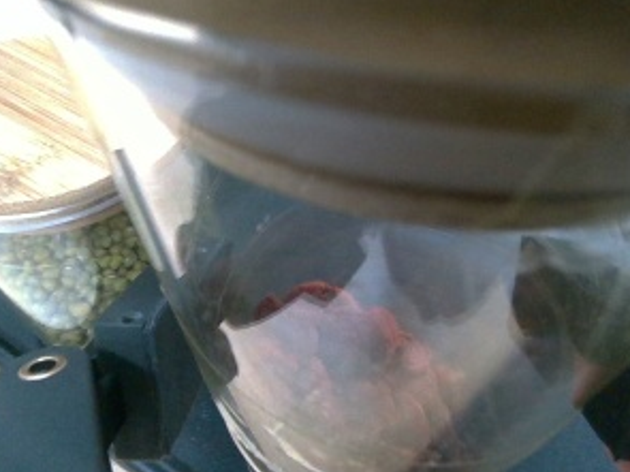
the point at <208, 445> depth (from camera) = 0.149 metres
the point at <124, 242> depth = 0.127 metres
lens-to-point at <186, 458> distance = 0.146 metres
